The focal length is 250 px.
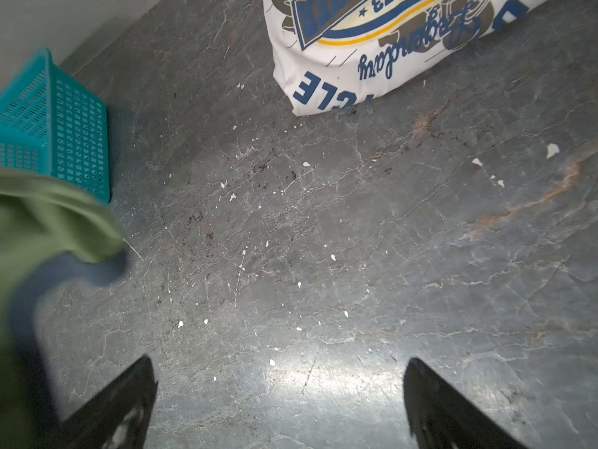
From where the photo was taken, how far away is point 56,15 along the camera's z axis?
0.436m

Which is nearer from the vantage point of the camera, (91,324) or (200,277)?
(200,277)

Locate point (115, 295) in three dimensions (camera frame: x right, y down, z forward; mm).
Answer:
(-333, 119, 432)

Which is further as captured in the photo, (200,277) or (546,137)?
(200,277)

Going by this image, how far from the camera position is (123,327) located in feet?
1.376

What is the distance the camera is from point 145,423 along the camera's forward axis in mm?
82

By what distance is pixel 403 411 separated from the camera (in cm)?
24.4

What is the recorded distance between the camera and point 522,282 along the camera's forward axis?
21.6 centimetres

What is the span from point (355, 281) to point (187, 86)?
0.364 metres

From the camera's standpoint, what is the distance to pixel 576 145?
0.207m

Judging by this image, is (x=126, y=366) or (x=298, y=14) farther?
(x=126, y=366)

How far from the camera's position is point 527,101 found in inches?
8.65

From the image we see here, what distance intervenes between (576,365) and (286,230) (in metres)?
0.259

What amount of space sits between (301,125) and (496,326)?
0.853ft

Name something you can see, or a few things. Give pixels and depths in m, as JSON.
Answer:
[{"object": "teal plastic basket", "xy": [65, 128], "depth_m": 0.380}]

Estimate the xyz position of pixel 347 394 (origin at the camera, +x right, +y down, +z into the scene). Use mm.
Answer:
(49, 166, 265)

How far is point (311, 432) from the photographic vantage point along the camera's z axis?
0.278 metres

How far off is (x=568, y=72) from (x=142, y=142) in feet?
1.713
